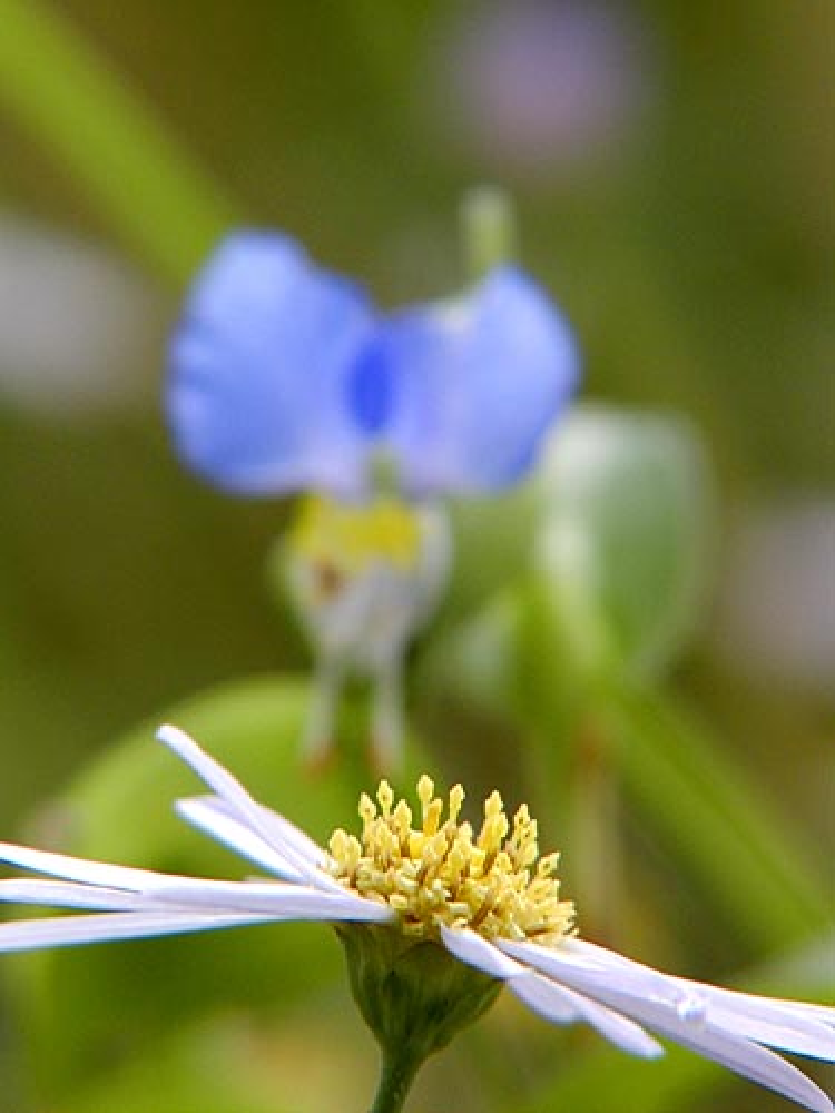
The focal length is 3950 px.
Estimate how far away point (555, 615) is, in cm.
21.4
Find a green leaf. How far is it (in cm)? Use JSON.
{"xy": [626, 533], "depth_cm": 22.2}
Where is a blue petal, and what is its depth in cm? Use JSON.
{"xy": [270, 370], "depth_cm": 20.1}
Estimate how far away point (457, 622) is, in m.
0.206
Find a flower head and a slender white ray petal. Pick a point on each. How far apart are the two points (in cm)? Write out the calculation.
Flower head: pixel (359, 428), depth ~ 20.3 cm
Slender white ray petal: pixel (272, 900), depth ~ 13.3 cm
Gap in the image plane ~ 1.8 cm
Depth gap = 20.3 - 13.3 = 7.0 cm
Distance = sqrt(gap in the image plane**2 + depth gap**2) = sqrt(1.8**2 + 7.0**2) = 7.2 cm
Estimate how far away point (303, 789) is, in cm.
20.1
